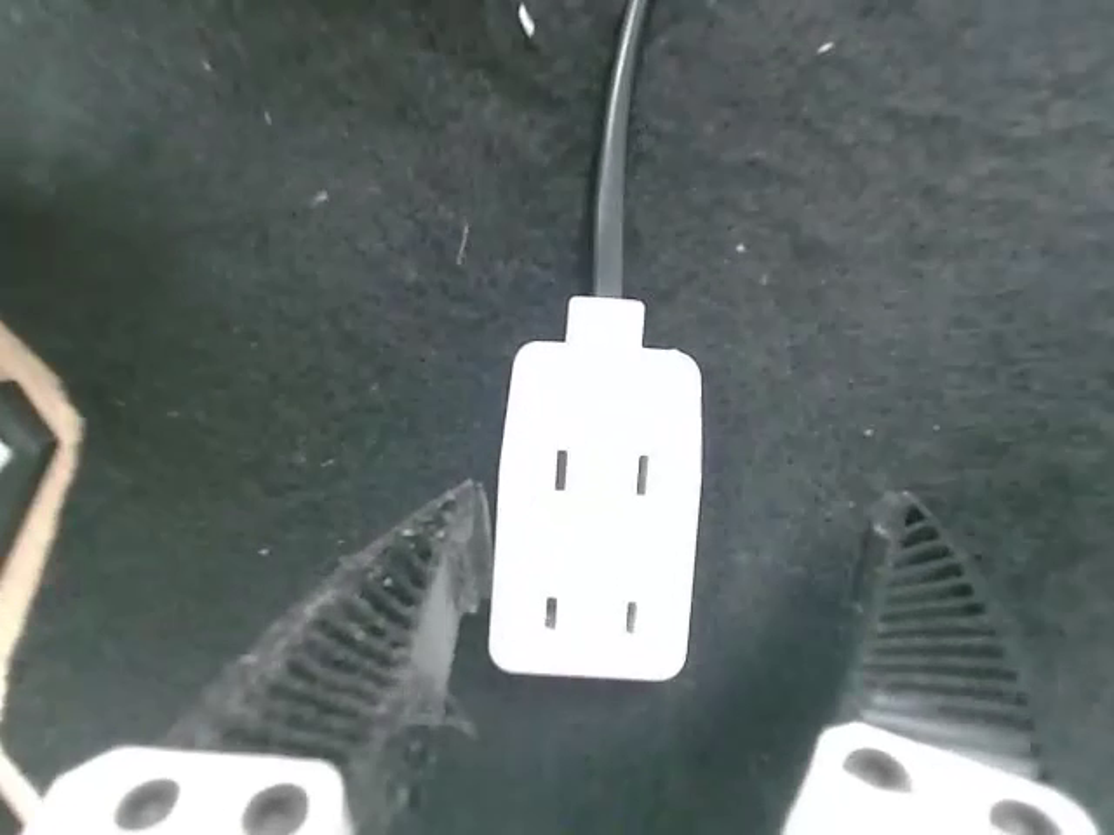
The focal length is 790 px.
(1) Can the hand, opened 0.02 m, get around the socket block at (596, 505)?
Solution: No.
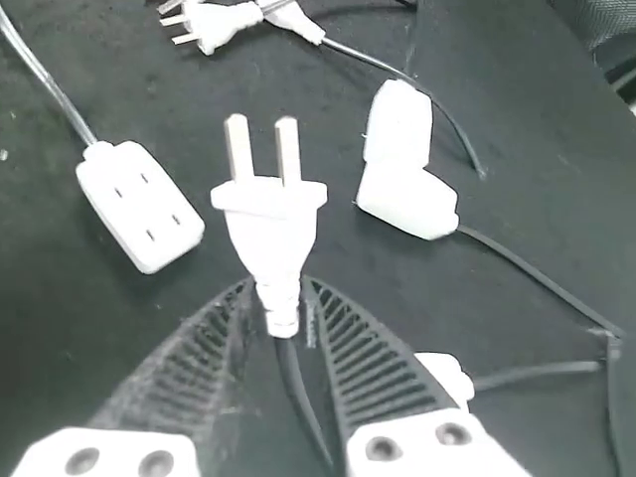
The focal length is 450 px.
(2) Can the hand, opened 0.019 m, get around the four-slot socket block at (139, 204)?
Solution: No.
